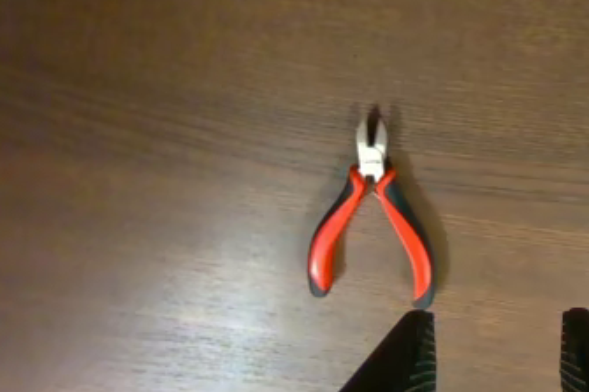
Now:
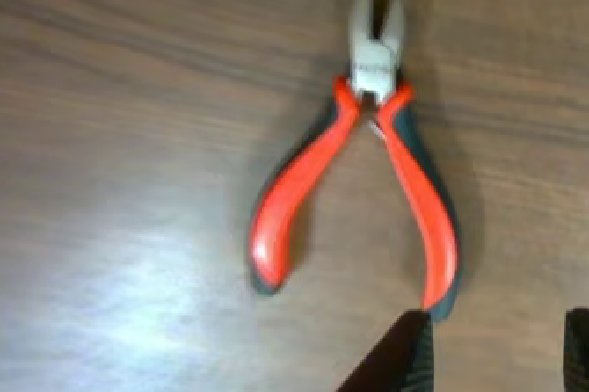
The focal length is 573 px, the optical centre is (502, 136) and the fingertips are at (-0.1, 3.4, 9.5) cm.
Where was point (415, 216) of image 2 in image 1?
[404, 245]
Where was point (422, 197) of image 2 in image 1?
[407, 234]
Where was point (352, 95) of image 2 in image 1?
[360, 177]
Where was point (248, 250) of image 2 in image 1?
[308, 270]
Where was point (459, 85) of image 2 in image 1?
[424, 165]
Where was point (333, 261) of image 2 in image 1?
[358, 274]
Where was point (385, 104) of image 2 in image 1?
[380, 181]
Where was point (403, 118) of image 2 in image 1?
[391, 188]
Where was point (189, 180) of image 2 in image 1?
[271, 229]
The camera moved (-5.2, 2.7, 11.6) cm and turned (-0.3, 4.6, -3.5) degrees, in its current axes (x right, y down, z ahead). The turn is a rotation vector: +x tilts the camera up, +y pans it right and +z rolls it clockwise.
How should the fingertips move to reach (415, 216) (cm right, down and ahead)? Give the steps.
Match in image 1: (404, 245)
Lens distortion: small
Without the rotation = (404, 245) rotated by (0.3, -4.6, 3.5) degrees = (349, 236)
Shift in x = 349 - 415 = -66 px
Pixels from centre = 349 - 502 = -153 px
Depth = (focal length * move right - pixels from centre * move ahead) / shift = (573 * (-5.2) - (-153) * 11.6) / (-66) = (-2979.6 - (-1774.8)) / (-66) = -1204.8 / (-66) = 18.3 cm
Right of the camera = (x - centre x) * depth / focal length = (415 - 502) * 18.3 / 573 = -2.8 cm
Down from the camera = (y - centre y) * depth / focal length = (216 - 136) * 18.3 / 573 = 2.6 cm
Offset = (right, down, depth) - fingertips = (-2.8, 2.6, 18.3) - (-0.1, 3.4, 9.5) = (-2.7, -0.8, 8.8) cm
Would the fingertips close on that exact spot? no
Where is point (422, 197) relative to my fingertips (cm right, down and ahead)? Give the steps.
Match in image 1: (407, 234)
Lens distortion: small
Without the rotation = (407, 234) rotated by (0.3, -4.6, 3.5) degrees = (353, 225)
Shift in x = 353 - 422 = -69 px
Pixels from centre = 353 - 502 = -149 px
Depth = (focal length * move right - pixels from centre * move ahead) / shift = (573 * (-5.2) - (-149) * 11.6) / (-69) = (-2979.6 - (-1728.4)) / (-69) = -1251.2 / (-69) = 18.1 cm
Right of the camera = (x - centre x) * depth / focal length = (422 - 502) * 18.1 / 573 = -2.5 cm
Down from the camera = (y - centre y) * depth / focal length = (197 - 136) * 18.1 / 573 = 1.9 cm
Offset = (right, down, depth) - fingertips = (-2.5, 1.9, 18.1) - (-0.1, 3.4, 9.5) = (-2.4, -1.5, 8.6) cm
Would the fingertips close on that exact spot? no
